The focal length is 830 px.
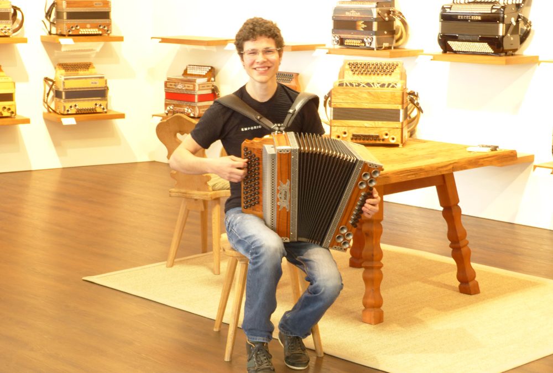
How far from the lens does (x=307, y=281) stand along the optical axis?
10.3 feet

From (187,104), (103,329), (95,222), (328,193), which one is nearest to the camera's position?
(328,193)

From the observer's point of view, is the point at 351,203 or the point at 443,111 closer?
the point at 351,203

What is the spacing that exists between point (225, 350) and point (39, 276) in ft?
4.44

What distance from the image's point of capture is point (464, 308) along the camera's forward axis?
3.61 meters

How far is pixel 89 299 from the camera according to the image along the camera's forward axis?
145 inches

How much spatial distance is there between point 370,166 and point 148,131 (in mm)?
5055

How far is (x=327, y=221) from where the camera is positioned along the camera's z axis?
9.32ft

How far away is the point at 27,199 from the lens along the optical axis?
574 centimetres

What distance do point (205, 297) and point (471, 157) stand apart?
133cm

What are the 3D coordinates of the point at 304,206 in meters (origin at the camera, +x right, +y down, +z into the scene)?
(0.10, 0.07, 2.82)

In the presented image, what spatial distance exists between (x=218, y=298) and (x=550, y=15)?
8.89ft

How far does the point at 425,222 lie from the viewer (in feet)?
17.3

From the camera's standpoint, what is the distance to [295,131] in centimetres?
309

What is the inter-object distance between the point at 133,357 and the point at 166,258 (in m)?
1.37

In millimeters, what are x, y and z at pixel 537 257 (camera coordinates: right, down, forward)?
(1409, 382, 4480)

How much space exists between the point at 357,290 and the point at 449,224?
0.52 meters

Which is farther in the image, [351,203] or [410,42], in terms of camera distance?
[410,42]

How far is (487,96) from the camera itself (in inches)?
208

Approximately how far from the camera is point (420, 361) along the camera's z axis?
119 inches

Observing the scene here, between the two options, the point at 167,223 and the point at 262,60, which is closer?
the point at 262,60

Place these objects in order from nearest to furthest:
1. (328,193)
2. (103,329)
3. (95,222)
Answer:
(328,193) < (103,329) < (95,222)

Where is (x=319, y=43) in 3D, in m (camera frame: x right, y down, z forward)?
(0.32, -1.05, 6.10)
